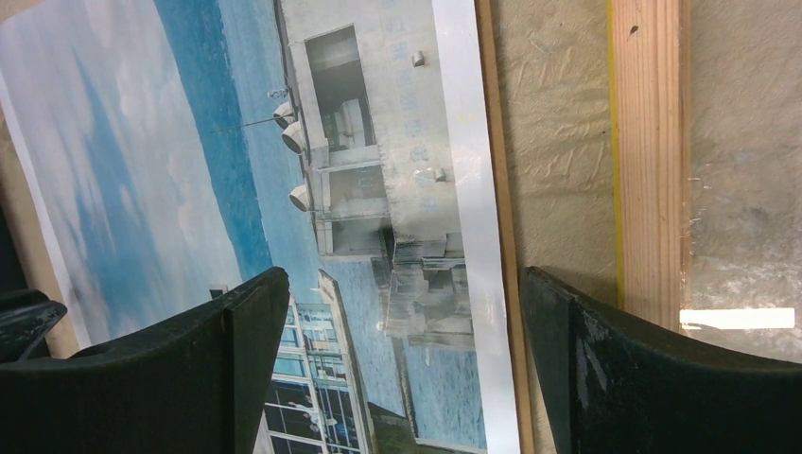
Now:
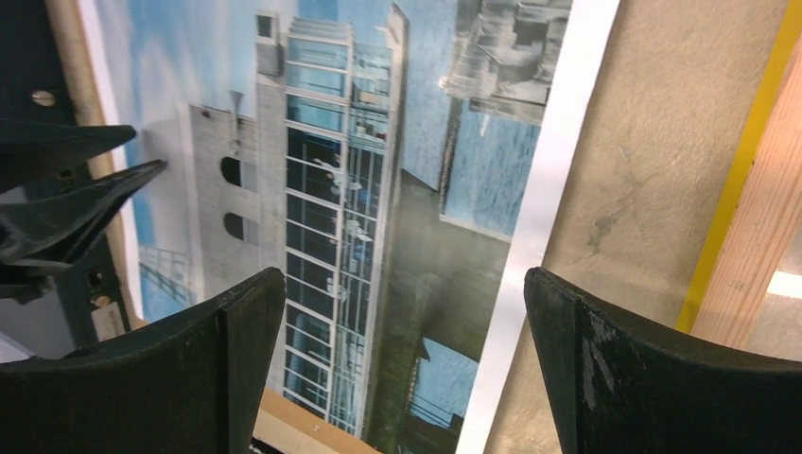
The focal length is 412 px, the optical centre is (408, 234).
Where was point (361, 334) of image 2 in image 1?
out of view
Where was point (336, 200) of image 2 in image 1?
[317, 437]
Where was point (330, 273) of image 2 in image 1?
out of view
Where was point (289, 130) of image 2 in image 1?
hidden
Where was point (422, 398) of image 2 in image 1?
out of view
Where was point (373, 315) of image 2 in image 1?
out of view
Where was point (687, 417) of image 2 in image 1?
on the gripper
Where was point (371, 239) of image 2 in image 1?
out of view
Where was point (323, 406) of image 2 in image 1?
out of view
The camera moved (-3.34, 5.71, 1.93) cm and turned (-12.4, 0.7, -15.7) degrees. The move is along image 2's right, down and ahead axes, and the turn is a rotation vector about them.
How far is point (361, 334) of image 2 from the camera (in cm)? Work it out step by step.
In image 1: out of view, so can't triangulate
Estimated depth: about 23.1 cm
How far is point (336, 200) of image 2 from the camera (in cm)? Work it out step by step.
In image 1: (317, 437)
Lens distortion: small
Corrected for the turn = (317, 437) rotated by (12.4, -0.7, 15.7) degrees = (282, 307)
Shift in y = 307 - 200 = 107 px
Pixels from centre = 307 - 234 = 73 px
Depth = (focal length * move down - pixels from centre * move ahead) / shift = (412 * 5.71 - 73 * 1.93) / 107 = (2352.52 - 140.89) / 107 = 2211.63 / 107 = 20.7 cm
